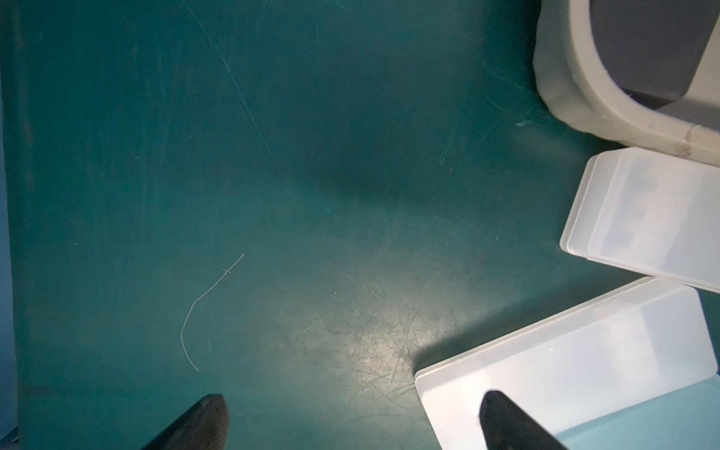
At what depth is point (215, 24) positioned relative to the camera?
186 mm

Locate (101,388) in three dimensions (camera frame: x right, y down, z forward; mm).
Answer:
(-232, 137, 225)

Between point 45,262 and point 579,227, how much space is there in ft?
1.352

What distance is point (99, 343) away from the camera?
21.9 cm

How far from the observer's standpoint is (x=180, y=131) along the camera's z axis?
195 mm

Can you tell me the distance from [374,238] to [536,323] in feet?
0.449

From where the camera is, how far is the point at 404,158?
0.190 m

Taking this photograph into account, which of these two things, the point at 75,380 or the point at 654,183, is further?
the point at 75,380

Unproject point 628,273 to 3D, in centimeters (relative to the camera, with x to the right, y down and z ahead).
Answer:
(19.3, 3.3, 18.9)

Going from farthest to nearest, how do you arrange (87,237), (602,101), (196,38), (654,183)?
(87,237), (196,38), (654,183), (602,101)

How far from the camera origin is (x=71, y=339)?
22.0 centimetres

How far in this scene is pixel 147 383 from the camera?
0.728ft

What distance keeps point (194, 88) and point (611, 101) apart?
24.7 centimetres

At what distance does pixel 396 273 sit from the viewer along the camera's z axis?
0.655ft

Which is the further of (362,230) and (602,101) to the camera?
(362,230)

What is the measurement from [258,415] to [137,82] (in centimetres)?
26.4

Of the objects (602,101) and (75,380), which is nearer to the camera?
(602,101)

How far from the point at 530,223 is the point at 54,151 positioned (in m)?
0.361

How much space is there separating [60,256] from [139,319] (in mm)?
80

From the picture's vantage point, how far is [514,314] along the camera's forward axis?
20.0cm

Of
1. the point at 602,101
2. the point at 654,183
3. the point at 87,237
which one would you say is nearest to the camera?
the point at 602,101

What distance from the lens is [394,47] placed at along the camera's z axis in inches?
7.18

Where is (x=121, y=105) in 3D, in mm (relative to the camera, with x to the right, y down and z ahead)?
(-176, -82, 194)
